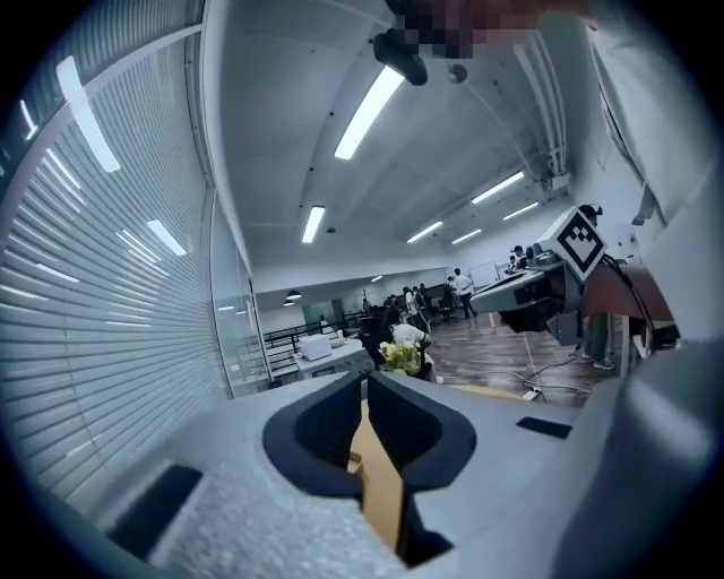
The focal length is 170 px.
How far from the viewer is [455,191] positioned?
12.984 ft

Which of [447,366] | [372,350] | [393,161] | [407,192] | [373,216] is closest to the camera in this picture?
[372,350]

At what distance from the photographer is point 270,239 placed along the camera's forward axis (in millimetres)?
3946

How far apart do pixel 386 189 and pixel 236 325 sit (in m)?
3.819

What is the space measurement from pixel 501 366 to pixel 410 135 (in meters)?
3.902

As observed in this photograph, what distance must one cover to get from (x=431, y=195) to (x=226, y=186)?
4.431 metres

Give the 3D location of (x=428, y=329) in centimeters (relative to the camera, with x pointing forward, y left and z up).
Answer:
(478.9, -196.2, -122.6)

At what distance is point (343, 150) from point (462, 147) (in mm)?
2753

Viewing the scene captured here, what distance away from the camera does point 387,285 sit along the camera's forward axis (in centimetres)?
551.0

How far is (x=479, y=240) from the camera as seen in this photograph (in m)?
5.725

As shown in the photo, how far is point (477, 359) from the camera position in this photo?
7.730 ft

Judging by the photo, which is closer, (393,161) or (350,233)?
(393,161)

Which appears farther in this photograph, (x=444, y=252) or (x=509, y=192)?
(x=444, y=252)

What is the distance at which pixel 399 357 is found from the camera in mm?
706

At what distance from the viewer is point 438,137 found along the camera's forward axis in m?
2.325

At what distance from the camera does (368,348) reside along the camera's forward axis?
5.705 feet

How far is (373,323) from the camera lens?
63.81 inches

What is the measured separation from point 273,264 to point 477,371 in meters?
4.781

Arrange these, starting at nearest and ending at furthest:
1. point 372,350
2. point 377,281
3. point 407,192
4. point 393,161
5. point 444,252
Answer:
point 372,350
point 393,161
point 407,192
point 377,281
point 444,252

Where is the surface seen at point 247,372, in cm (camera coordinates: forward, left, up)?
(136.9, 110.6, -81.6)

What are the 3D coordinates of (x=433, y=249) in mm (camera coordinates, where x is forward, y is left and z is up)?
(6384, -2852, 1549)

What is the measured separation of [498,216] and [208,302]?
802.0 cm
